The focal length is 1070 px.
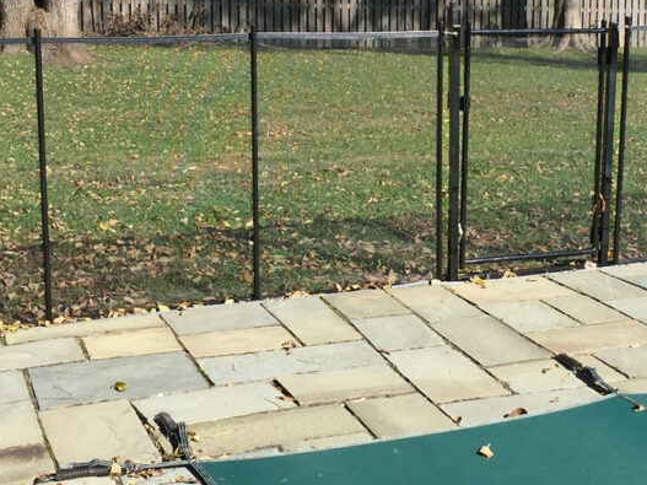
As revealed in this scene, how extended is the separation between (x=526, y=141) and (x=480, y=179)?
1.03m

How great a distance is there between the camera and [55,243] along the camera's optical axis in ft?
24.3

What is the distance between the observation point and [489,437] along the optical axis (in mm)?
4490

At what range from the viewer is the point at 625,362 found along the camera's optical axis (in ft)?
17.3

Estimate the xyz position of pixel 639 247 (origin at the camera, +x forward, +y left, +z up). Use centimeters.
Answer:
(751, -224, -4)

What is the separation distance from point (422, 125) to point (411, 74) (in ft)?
1.67

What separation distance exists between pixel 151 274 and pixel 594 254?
9.45 feet

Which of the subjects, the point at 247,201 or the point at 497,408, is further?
the point at 247,201

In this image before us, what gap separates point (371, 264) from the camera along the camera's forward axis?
23.1 ft

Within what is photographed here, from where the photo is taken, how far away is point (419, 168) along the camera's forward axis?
8616mm

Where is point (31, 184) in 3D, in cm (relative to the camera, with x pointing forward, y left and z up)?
(863, 227, 47)

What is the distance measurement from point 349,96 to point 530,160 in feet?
9.76

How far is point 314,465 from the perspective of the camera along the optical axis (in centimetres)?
426

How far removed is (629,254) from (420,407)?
3.10 m

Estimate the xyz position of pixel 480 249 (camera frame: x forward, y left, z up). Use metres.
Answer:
(7.30, -1.07, -0.05)

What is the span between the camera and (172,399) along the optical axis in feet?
16.3

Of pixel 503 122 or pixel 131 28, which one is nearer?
pixel 503 122

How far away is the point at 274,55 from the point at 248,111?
0.48 metres

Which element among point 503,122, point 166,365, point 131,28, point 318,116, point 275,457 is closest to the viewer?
point 275,457

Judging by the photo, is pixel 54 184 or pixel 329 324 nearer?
pixel 329 324

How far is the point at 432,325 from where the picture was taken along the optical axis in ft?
19.3

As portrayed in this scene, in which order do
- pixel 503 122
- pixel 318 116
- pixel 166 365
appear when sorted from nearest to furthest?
pixel 166 365, pixel 318 116, pixel 503 122
